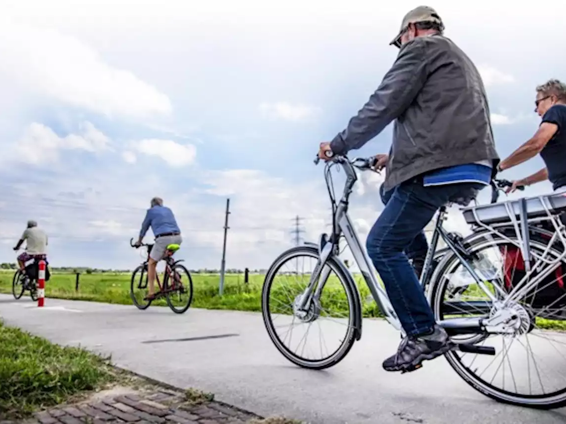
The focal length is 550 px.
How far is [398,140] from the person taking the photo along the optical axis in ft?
6.01

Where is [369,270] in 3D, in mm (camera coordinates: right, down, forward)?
(341, 229, 2147)

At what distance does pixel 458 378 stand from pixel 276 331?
82 cm

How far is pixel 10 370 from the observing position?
1920 millimetres

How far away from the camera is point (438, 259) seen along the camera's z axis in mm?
2023

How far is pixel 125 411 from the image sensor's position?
1688 mm

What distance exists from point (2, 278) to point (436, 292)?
6.06m

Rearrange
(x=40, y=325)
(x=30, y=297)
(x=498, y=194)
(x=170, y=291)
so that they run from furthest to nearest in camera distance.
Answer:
(x=30, y=297) > (x=170, y=291) > (x=40, y=325) > (x=498, y=194)

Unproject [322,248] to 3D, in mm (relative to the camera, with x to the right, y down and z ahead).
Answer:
(168, 159, 2345)

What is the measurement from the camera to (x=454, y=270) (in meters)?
1.90

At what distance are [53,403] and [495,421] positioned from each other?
53.5 inches

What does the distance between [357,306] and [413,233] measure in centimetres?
47

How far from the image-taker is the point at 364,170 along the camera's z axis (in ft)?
7.40

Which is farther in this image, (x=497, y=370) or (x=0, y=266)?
(x=0, y=266)

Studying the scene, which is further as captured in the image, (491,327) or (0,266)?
(0,266)

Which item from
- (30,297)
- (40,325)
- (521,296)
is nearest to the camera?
(521,296)

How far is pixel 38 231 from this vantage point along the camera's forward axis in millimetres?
6340

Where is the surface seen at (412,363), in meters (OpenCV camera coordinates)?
(0.43, 0.50, 1.82)

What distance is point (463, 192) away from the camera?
1.80m

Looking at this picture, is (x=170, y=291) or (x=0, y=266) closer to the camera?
(x=0, y=266)

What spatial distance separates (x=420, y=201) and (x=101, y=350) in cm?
186

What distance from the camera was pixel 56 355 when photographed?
2.42 metres

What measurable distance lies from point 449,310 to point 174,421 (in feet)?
3.27
